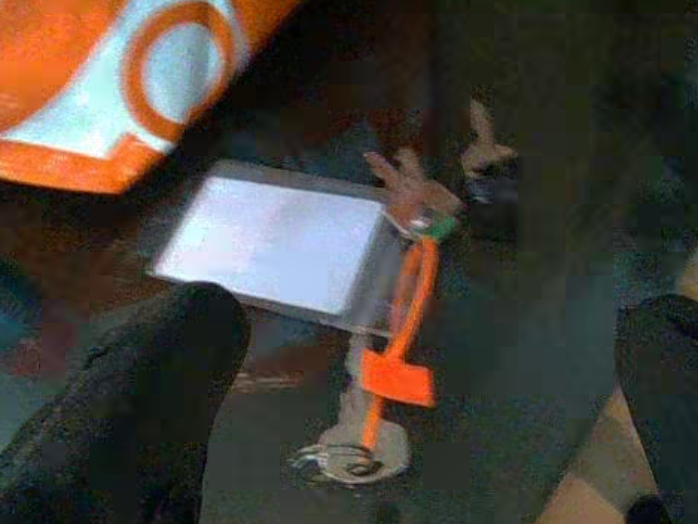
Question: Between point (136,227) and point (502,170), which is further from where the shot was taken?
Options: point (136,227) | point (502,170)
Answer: point (136,227)

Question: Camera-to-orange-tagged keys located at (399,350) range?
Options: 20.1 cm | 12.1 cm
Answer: 20.1 cm

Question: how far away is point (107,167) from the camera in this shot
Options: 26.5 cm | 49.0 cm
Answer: 26.5 cm

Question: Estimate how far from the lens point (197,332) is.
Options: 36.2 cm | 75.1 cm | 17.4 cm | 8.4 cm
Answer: 8.4 cm

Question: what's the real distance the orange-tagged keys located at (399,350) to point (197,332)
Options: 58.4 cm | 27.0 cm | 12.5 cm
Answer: 12.5 cm

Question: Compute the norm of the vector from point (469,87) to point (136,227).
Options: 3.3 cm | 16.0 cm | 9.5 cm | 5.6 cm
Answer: 16.0 cm

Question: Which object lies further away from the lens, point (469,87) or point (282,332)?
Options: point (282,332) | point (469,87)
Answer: point (469,87)

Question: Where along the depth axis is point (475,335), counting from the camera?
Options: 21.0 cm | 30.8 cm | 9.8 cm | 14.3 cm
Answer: 21.0 cm

